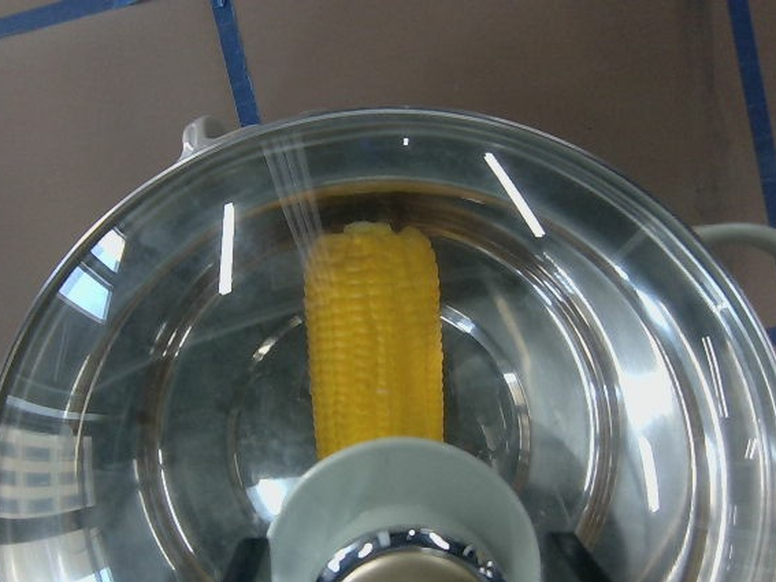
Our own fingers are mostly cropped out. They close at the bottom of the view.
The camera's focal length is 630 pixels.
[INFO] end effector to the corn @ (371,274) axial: 6.8 centimetres.
